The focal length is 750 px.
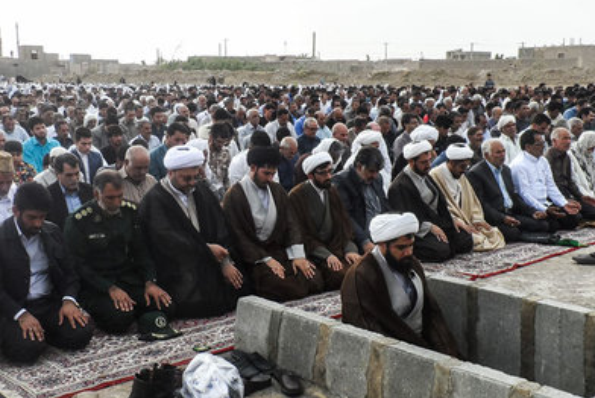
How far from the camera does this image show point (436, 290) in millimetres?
5008

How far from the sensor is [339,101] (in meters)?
16.7

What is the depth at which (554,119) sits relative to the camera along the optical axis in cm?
1318

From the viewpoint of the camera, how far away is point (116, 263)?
5.45 m

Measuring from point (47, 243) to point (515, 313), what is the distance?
3062mm

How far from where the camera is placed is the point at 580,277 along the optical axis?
6561 millimetres

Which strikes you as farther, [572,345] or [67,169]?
[67,169]

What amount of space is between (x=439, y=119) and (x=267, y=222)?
4355 millimetres

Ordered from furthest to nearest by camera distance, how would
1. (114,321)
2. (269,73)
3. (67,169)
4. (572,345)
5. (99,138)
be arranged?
(269,73) → (99,138) → (67,169) → (114,321) → (572,345)

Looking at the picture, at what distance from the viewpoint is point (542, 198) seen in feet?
27.9

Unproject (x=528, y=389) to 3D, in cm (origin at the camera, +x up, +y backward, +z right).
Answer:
(-83, -328, 101)

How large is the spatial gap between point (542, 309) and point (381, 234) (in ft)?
3.46

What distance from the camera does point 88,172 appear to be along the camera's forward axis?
26.9 feet

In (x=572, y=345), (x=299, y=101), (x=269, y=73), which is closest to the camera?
(x=572, y=345)

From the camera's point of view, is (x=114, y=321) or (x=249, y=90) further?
(x=249, y=90)

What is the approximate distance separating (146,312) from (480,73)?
36189mm

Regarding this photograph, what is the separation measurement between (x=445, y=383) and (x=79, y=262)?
288cm

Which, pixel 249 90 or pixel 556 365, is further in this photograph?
pixel 249 90

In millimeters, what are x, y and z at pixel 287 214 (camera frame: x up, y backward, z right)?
(-133, -6283, -82)

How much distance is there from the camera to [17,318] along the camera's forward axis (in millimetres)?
4723

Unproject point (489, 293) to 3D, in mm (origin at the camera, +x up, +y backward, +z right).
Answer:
(-589, -4663, 1193)

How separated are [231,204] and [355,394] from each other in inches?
99.5

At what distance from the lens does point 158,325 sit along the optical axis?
17.1 ft
